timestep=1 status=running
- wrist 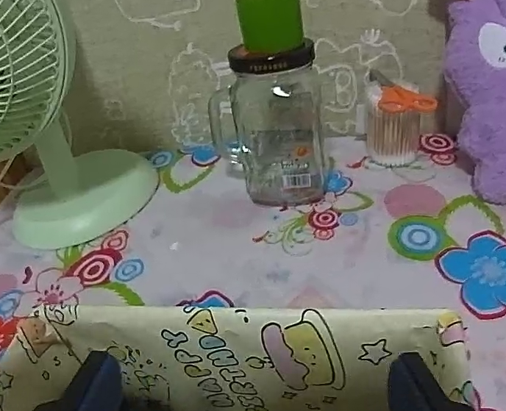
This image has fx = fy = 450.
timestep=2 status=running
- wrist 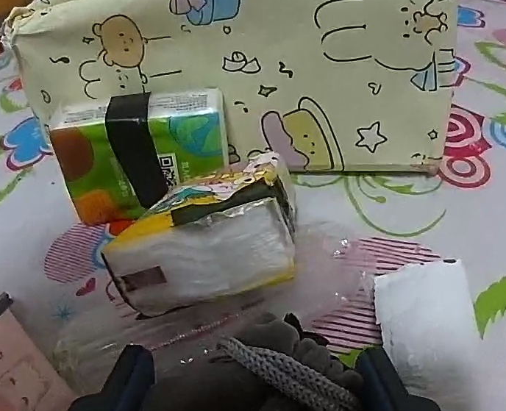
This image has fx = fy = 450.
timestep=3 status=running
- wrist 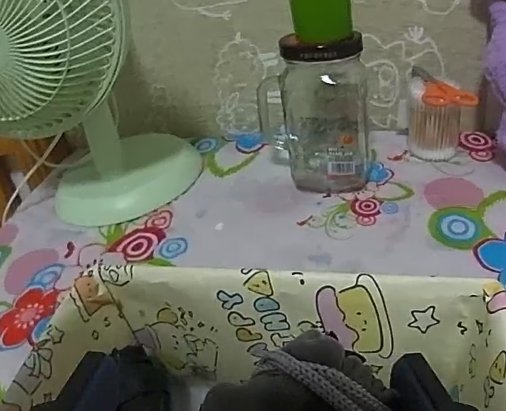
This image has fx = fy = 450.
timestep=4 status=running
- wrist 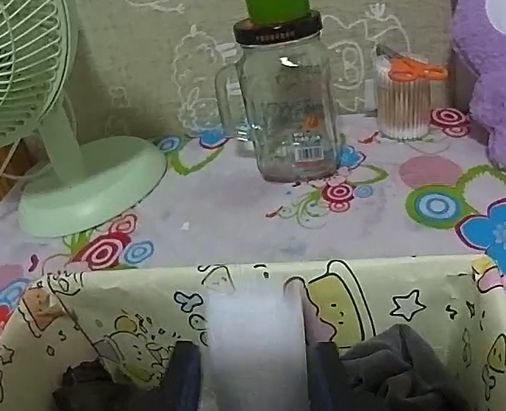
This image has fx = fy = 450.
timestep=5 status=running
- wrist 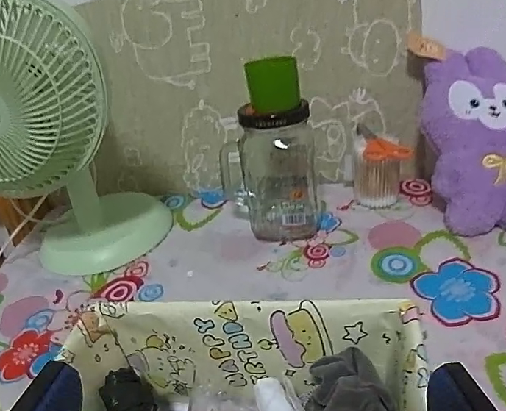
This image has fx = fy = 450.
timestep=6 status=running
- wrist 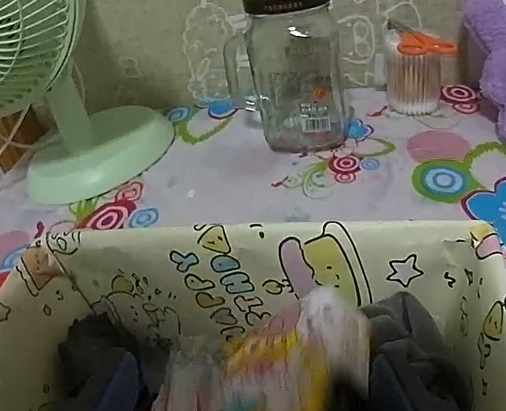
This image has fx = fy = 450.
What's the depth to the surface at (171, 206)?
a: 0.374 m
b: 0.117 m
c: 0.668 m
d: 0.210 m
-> a: 0.374 m
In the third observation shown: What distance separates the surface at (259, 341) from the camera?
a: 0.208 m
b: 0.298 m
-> a: 0.208 m
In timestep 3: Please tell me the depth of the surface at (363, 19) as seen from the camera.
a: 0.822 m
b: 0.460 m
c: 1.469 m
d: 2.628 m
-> b: 0.460 m
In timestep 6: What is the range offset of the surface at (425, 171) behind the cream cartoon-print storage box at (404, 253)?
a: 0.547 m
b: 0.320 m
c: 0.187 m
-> c: 0.187 m
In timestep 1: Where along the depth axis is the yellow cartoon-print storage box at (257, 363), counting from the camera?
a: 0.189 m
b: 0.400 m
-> a: 0.189 m
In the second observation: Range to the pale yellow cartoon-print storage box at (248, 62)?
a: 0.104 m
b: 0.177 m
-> b: 0.177 m
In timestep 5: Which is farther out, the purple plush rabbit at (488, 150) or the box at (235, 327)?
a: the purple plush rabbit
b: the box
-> a: the purple plush rabbit
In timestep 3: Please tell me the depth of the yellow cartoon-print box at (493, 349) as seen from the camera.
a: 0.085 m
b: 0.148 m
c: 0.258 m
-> b: 0.148 m
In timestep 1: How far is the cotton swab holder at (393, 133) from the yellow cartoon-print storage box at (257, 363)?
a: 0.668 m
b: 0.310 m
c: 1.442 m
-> b: 0.310 m
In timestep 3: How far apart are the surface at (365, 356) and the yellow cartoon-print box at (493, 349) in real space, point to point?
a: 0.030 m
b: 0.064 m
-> b: 0.064 m
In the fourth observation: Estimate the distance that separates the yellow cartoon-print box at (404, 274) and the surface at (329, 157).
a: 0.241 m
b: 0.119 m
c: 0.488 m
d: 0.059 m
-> a: 0.241 m
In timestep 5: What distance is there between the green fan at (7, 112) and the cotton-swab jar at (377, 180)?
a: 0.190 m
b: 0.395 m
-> b: 0.395 m
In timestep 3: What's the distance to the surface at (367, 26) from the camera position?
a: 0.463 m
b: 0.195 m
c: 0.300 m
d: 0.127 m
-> a: 0.463 m
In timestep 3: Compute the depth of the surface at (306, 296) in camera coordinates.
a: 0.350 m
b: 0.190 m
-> b: 0.190 m
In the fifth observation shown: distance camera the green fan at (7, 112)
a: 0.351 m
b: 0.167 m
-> a: 0.351 m
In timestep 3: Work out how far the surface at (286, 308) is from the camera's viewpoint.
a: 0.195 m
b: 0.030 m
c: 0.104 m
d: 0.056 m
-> a: 0.195 m
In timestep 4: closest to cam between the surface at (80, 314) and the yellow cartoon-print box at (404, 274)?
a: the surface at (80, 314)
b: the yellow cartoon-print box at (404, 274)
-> b: the yellow cartoon-print box at (404, 274)
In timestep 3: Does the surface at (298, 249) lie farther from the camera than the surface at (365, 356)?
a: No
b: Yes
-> b: Yes
